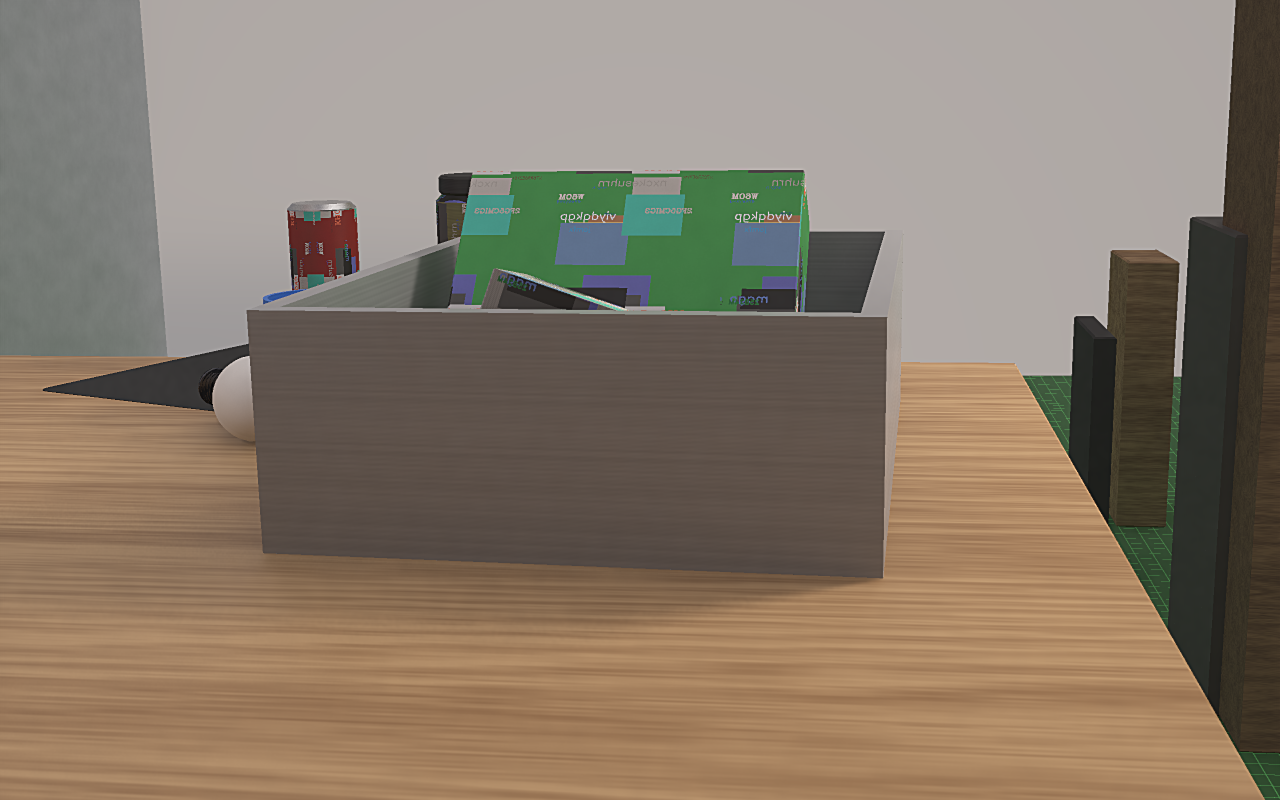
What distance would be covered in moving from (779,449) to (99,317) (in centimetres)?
515.1

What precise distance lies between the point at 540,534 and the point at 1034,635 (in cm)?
23.3

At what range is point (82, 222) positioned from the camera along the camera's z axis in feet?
17.511

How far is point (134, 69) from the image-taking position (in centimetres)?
569.0

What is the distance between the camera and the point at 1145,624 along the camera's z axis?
64.7 centimetres

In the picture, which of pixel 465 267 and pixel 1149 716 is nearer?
pixel 1149 716

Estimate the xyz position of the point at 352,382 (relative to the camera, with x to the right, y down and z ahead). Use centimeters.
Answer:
(-13.6, -0.8, 73.8)

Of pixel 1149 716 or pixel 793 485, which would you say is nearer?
pixel 1149 716

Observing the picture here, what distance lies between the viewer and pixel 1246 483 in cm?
241.5

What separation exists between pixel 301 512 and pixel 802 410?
0.248 meters

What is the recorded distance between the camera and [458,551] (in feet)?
2.445

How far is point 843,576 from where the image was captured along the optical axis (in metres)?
0.714

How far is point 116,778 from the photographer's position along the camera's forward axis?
51.8cm

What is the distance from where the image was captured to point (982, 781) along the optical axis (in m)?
0.506

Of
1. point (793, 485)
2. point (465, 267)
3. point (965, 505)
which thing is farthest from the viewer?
point (465, 267)

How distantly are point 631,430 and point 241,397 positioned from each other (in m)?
0.355

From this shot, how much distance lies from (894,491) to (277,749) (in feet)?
1.385

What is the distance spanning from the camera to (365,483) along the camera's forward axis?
0.747 meters

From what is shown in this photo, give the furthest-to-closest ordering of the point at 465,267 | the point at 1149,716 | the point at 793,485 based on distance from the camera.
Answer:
the point at 465,267 > the point at 793,485 > the point at 1149,716

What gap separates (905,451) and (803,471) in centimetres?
25.9

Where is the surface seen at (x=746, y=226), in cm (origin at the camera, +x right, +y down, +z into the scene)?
(6.3, -10.2, 92.0)

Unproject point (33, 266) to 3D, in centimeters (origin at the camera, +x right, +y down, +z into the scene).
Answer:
(-195.4, -43.0, 503.4)

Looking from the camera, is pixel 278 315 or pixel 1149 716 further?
pixel 278 315
